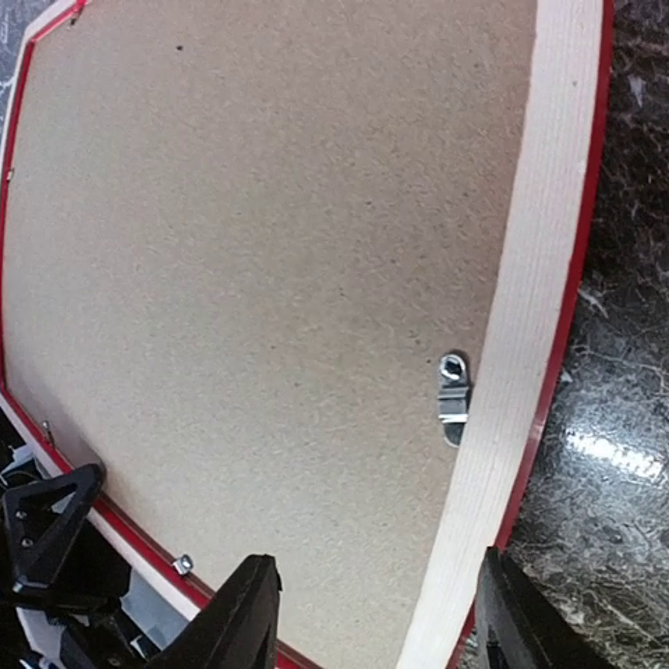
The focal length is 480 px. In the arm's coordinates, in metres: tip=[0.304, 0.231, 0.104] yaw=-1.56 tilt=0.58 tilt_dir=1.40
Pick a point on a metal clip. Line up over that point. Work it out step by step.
Metal clip: at (455, 389)
Spot straight below the gripper: (485, 446)
Offset right in the picture ≈ -0.016 m
Offset up in the picture ≈ 0.012 m
Picture right, in the arm's axes = (cos(yaw), sin(yaw)) = (cos(-1.56), sin(-1.56)) = (0.011, -1.000)
Picture up, in the arm's axes = (-sin(yaw), cos(yaw)) = (1.000, 0.011)
Move = offset right · picture right + offset up · picture up = -0.016 · (0.011, -1.000) + 0.012 · (1.000, 0.011) = (0.012, 0.016) m
Goal = tip + move = (0.304, 0.231) + (0.012, 0.016) = (0.316, 0.247) m
Length of the move = √(0.012² + 0.016²) = 0.02000 m
Lined up to begin with (within 0.02 m)? 0.02000 ≥ 0.02, so no
